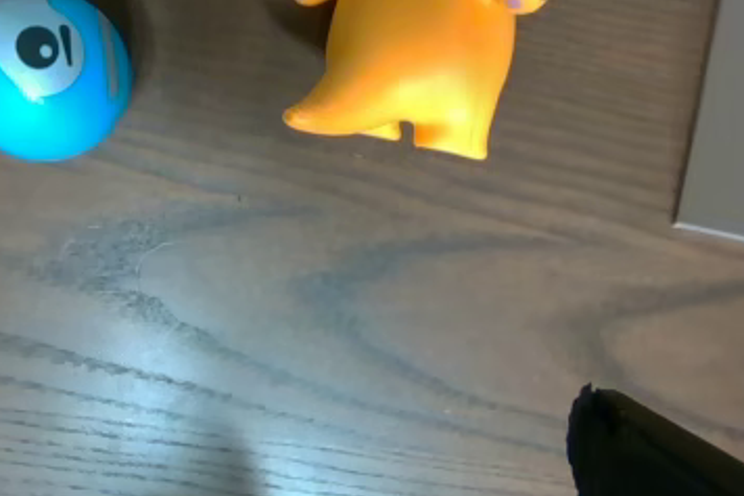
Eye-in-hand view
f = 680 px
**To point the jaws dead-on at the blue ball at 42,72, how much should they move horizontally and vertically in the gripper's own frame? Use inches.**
left by 2.7 in, up by 0.5 in

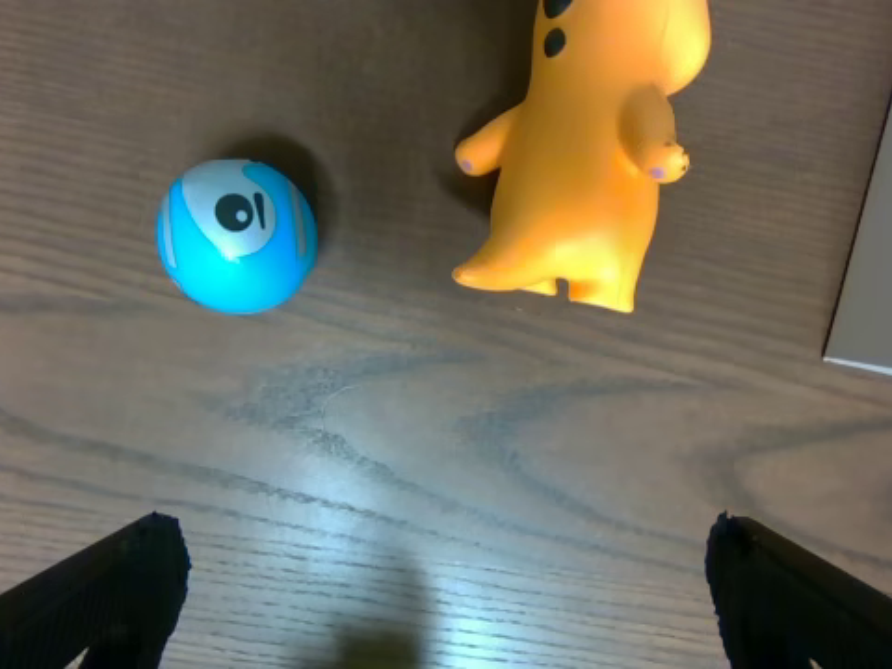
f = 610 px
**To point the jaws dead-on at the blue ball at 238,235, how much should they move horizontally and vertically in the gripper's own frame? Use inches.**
left by 2.7 in, up by 0.5 in

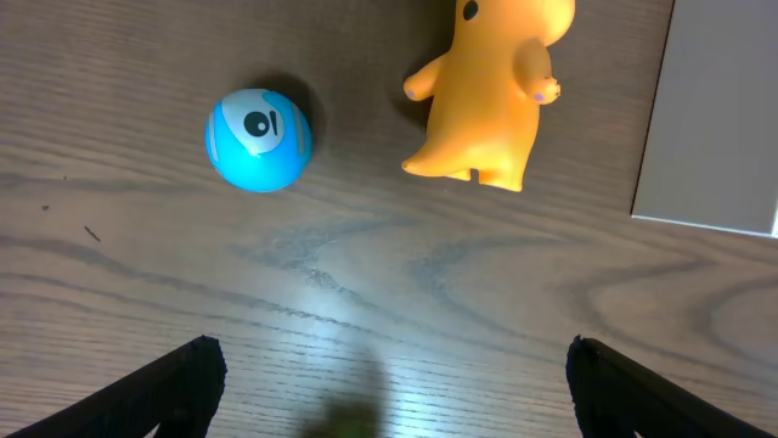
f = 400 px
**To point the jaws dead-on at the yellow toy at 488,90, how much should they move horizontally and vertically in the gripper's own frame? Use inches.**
right by 2.0 in, up by 1.7 in

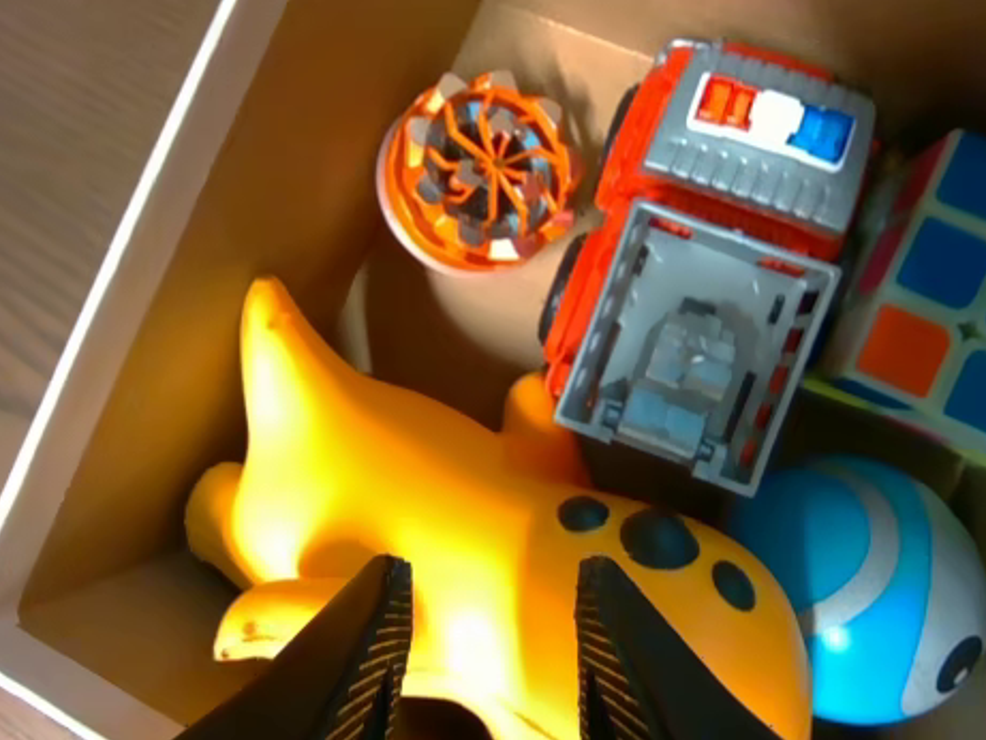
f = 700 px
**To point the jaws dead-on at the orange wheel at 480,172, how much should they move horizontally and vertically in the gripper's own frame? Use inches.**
left by 0.1 in, up by 1.6 in

